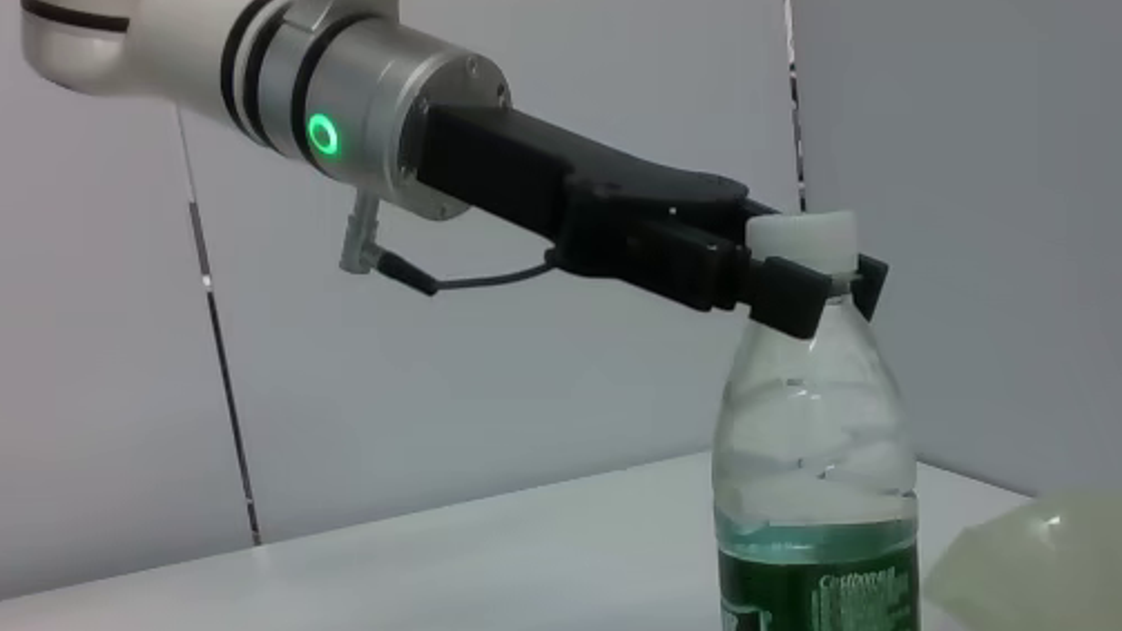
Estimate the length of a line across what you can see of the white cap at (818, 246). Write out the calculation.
Physical span ~ 3.1 cm
Opposite edges: (753, 250), (858, 244)
Apparent span = sqrt((858 - 753)**2 + (250 - 244)**2) = 105 px
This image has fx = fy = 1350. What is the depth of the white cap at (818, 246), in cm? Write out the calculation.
Distance = focal length * physical span / apparent span = 1350 * 3.1 / 105 = 39.9 cm
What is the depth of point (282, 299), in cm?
82.8
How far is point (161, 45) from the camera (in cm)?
47.5
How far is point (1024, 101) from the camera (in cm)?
70.9
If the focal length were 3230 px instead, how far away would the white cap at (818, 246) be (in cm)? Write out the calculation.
Distance = focal length * physical span / apparent span = 3230 * 3.1 / 105 = 95.4 cm
